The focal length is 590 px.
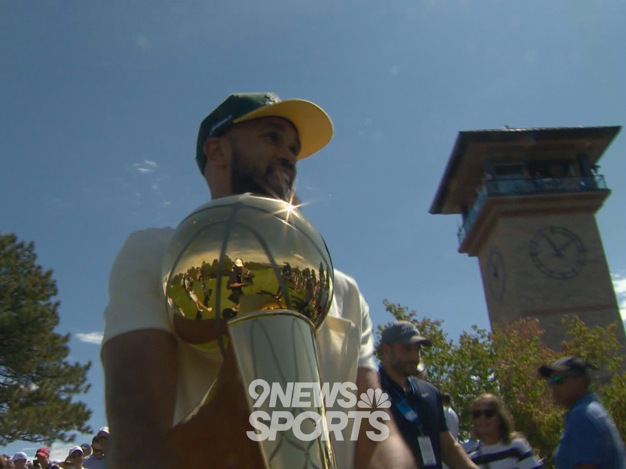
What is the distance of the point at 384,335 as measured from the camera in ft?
13.2

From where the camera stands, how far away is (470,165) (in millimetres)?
26562

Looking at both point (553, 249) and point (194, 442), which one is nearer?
point (194, 442)

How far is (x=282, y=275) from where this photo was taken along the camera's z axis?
0.73 m

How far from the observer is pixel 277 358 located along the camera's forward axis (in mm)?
657

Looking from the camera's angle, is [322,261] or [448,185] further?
[448,185]

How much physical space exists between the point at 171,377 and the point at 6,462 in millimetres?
11083

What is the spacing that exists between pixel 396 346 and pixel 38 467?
26.9ft

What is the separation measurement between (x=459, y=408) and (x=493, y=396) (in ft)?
43.4

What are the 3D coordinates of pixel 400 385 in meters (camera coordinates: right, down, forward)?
(0.54, 0.94, 3.63)

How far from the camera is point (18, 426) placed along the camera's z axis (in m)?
19.8

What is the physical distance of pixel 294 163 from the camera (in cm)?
109

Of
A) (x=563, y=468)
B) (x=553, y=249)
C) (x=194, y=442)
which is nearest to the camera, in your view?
(x=194, y=442)

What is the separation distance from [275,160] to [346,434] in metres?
0.49

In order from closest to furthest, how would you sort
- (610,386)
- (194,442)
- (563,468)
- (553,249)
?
(194,442)
(563,468)
(610,386)
(553,249)

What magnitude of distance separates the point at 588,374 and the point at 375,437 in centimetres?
301

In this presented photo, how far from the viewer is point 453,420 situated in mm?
5207

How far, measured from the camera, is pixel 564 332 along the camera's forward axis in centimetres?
2287

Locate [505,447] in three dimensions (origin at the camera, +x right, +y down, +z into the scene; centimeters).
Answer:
(137, 152, 417)

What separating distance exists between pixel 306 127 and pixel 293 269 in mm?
471

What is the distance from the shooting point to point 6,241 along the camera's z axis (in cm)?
2332

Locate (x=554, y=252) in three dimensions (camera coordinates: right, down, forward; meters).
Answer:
(10.07, 0.77, 24.40)
